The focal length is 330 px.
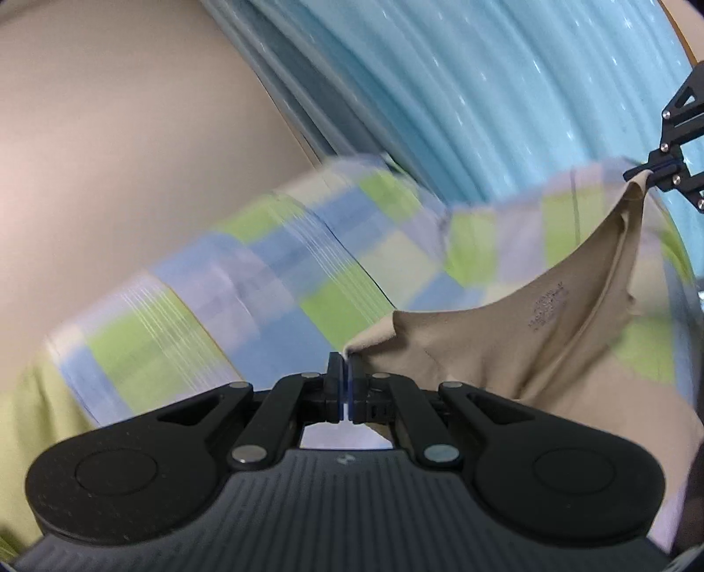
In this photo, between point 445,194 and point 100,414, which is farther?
point 445,194

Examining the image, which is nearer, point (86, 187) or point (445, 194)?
point (86, 187)

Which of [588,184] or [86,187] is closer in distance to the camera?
[588,184]

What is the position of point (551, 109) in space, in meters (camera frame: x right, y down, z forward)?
(0.498, -0.431, 0.612)

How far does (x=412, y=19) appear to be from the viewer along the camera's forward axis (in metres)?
0.60

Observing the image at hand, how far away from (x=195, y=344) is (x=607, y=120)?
99.7cm

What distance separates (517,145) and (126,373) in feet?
3.17

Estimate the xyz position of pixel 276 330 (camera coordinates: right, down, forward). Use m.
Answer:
(-0.122, 0.079, 0.527)

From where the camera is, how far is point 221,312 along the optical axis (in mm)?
488

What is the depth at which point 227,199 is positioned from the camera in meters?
0.81

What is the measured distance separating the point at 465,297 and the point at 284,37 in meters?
0.93

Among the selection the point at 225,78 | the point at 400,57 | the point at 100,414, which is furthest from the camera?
the point at 225,78

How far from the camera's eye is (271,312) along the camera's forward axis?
1.761ft

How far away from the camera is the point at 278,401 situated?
0.271 ft

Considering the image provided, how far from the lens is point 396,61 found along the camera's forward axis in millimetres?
723

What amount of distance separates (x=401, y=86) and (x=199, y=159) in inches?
23.29

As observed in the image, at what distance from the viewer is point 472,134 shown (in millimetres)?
766

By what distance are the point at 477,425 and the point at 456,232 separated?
76.1cm

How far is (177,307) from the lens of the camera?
45.5 centimetres

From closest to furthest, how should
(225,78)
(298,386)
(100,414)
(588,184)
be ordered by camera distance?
1. (298,386)
2. (100,414)
3. (588,184)
4. (225,78)

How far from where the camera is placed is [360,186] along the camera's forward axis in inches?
30.28

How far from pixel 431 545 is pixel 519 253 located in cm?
72.3

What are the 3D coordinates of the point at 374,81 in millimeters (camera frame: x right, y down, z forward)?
(67, -571, 797)
